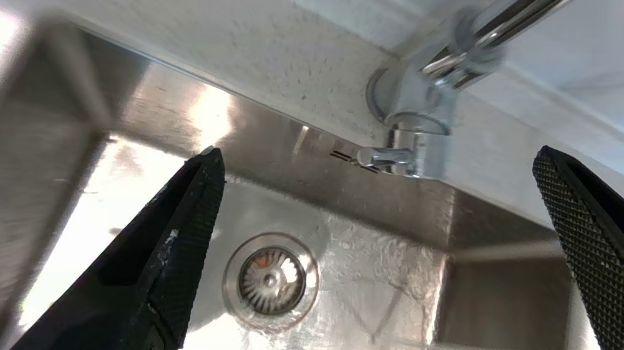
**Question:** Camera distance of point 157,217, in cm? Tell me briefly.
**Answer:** The depth of point 157,217 is 9.1 centimeters.

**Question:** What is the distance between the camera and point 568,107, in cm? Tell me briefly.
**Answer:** The camera is separated from point 568,107 by 39.9 centimeters.

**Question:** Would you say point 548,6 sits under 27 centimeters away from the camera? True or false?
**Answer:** true

